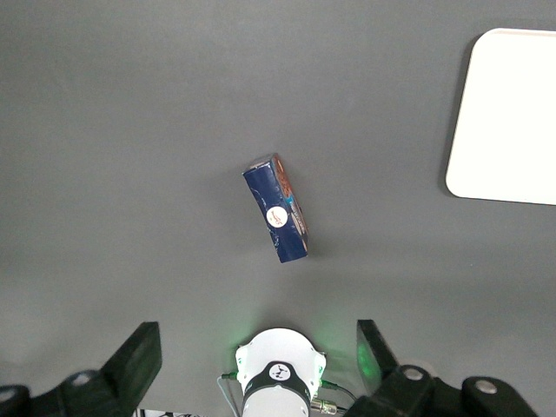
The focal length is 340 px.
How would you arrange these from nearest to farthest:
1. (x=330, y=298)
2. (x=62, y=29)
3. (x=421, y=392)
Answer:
(x=421, y=392) → (x=62, y=29) → (x=330, y=298)

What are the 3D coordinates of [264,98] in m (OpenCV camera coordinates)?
(-0.026, -0.184, 0.542)

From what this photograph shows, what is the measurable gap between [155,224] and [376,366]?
1.919 ft

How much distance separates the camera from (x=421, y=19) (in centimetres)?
49.1

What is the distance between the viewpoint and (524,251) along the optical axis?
614 millimetres

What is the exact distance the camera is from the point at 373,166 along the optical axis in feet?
1.880

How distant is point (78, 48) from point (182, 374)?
2.177 feet

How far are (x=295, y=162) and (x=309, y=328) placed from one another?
346mm

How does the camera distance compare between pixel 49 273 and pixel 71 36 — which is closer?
pixel 71 36

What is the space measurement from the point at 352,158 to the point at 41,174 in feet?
1.815

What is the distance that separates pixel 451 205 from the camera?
0.592m

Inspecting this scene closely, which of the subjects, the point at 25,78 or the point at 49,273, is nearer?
the point at 25,78

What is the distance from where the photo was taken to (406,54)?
0.508 metres

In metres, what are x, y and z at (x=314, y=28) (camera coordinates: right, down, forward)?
(0.050, -0.277, 0.502)

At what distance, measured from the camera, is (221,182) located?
600 mm

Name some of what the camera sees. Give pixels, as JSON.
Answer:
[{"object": "cookie box", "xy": [276, 208]}]

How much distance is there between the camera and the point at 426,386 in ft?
0.321

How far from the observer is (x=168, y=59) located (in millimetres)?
527
